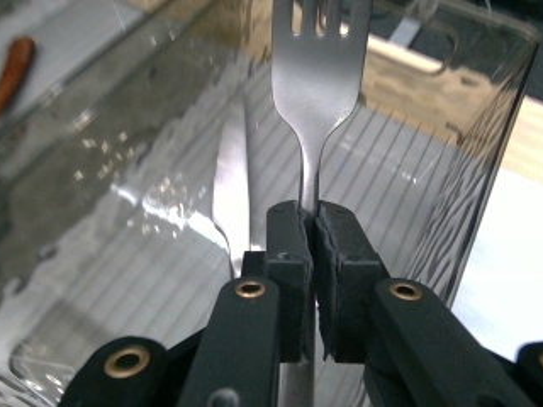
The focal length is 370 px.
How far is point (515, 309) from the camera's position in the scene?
0.19m

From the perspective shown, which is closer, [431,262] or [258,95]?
[431,262]

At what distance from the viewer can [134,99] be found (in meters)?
0.18

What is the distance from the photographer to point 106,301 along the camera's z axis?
0.19m

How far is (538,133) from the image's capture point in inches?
10.53

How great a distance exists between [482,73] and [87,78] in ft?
0.68

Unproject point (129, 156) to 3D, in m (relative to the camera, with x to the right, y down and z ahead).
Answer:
(-0.075, -0.025, 0.194)

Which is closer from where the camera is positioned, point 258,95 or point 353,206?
point 353,206

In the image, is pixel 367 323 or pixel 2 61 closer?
pixel 367 323

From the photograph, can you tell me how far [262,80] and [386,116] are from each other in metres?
0.09

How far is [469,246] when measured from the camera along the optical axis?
5.04 inches

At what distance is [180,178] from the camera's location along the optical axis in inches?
8.70

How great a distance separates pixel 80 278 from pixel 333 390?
140 mm

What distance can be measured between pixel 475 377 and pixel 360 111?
22.3cm

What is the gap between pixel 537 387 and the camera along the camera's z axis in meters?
0.05

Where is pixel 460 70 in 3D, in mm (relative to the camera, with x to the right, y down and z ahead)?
(110, -78, 215)

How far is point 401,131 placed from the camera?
24.5cm
